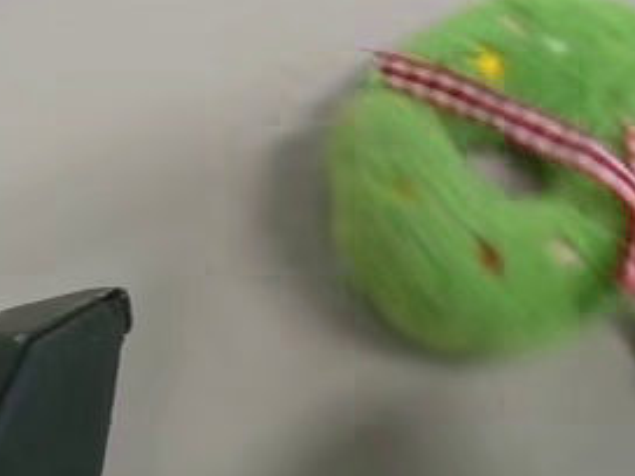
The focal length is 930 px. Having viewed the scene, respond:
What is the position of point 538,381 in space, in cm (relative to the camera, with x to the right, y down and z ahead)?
(3.2, 2.1, 13.3)

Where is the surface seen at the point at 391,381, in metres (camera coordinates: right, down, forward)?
(0.010, 0.020, 0.130)

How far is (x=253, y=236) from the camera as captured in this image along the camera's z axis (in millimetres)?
136

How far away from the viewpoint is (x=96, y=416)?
9.2cm

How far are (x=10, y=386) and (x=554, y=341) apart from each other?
87 millimetres

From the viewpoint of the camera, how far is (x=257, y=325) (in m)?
0.13

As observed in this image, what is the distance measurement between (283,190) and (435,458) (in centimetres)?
4.6

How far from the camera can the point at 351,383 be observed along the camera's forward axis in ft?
0.42

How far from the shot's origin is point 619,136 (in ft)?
0.42

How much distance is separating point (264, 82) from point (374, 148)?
31 millimetres

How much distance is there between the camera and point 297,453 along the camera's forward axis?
12.2cm

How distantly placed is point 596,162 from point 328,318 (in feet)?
0.14

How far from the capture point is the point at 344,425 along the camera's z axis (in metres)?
0.12

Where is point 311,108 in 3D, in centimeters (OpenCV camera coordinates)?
(-0.1, -2.1, 14.8)

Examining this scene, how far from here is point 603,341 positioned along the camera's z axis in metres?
0.14

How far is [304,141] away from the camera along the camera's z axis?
0.14 metres

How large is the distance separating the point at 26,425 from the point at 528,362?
0.08 metres
